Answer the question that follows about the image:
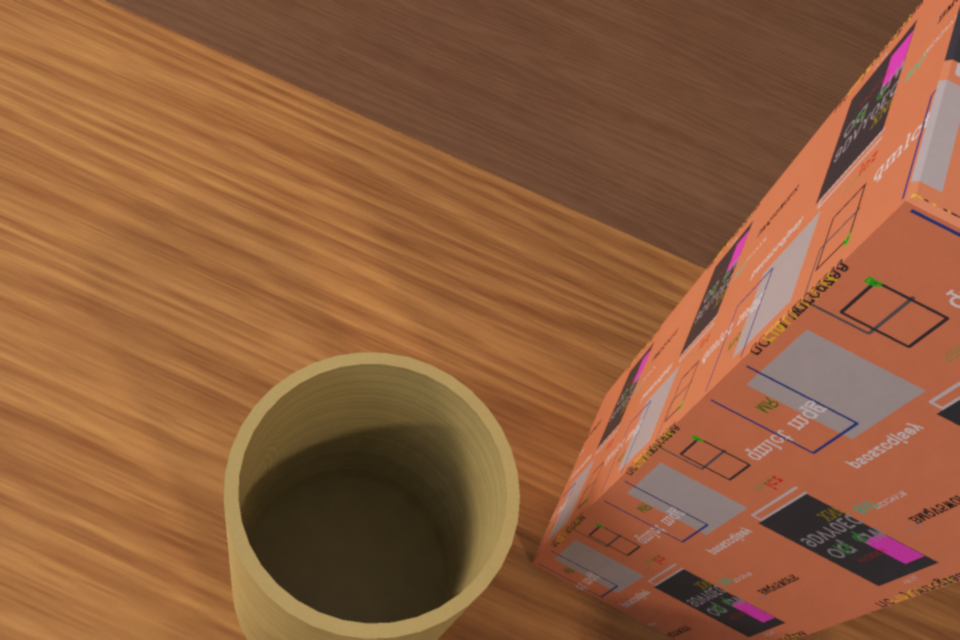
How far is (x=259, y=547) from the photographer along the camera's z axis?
0.930 ft

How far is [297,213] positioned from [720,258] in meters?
0.162

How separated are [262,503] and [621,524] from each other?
101 mm

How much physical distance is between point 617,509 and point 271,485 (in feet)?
0.316

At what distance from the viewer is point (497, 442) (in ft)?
0.731

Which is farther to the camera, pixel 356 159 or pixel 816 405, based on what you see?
pixel 356 159

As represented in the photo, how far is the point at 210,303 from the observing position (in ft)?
1.053

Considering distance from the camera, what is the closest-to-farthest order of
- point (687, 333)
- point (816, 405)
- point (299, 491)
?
point (816, 405) → point (687, 333) → point (299, 491)

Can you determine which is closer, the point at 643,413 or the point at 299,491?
the point at 643,413

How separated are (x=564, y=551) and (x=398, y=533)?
0.051 metres

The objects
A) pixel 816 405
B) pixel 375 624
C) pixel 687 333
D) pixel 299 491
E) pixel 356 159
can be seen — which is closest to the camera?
pixel 816 405

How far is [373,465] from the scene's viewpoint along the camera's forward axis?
0.287 m

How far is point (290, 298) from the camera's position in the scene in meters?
0.328

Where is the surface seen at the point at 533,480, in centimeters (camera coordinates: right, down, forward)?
(1.8, 5.3, 31.5)

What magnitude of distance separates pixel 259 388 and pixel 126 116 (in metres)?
0.118

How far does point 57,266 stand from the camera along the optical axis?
31.6cm

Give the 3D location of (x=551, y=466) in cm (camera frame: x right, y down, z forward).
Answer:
(2.4, 4.9, 31.9)

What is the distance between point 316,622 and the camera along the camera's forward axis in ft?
0.644

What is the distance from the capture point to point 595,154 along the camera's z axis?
1315mm

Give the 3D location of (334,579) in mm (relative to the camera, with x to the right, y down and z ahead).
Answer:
(-43, 77, 283)

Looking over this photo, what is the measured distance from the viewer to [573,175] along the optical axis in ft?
4.232

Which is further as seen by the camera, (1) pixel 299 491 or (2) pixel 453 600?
(1) pixel 299 491

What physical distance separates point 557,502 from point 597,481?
0.058 m
